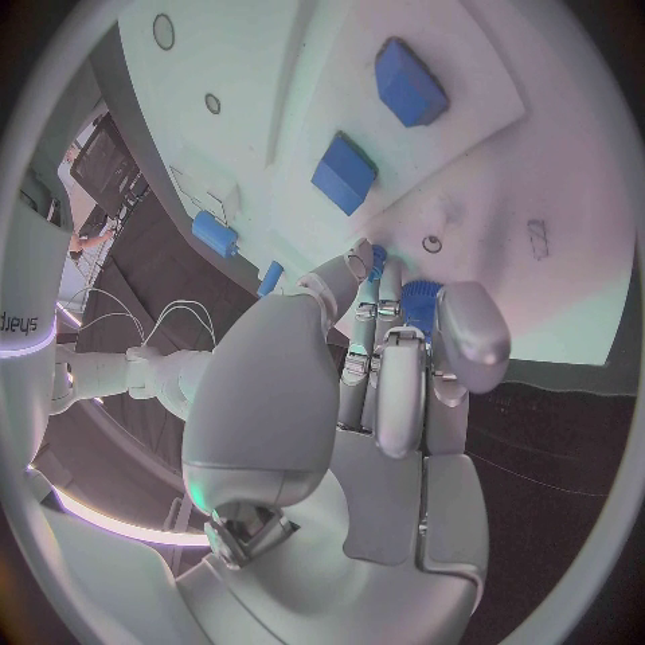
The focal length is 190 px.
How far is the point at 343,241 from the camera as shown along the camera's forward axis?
0.124 meters

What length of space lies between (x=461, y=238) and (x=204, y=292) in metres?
1.397

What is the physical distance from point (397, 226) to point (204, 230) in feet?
0.770

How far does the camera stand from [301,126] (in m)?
0.067

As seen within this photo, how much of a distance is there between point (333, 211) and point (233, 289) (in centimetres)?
127.9

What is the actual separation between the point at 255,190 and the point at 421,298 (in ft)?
0.453

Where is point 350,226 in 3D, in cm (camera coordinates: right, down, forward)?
(1.5, -4.8, 10.6)

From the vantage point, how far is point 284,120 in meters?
0.067

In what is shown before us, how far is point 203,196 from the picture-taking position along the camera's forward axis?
5.31 inches

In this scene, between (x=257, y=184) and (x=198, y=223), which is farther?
(x=198, y=223)

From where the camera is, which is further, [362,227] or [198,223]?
[198,223]

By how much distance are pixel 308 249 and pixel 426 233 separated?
10.2 cm

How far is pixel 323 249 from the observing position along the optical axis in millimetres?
146

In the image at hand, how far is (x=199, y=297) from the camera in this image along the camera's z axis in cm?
109.0

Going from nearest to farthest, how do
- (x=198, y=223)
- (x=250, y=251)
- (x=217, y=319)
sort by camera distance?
(x=198, y=223)
(x=250, y=251)
(x=217, y=319)

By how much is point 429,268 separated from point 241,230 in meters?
0.210

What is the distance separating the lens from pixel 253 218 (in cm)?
16.5

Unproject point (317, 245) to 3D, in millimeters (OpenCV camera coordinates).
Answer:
(-7, -51, 144)

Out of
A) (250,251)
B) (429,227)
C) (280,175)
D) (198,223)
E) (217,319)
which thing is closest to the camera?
(429,227)

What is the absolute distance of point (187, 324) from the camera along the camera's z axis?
3.425ft

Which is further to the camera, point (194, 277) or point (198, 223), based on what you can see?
point (194, 277)

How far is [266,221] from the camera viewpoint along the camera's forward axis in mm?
156

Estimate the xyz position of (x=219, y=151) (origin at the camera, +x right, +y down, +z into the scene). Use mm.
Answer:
(-79, -102, 99)
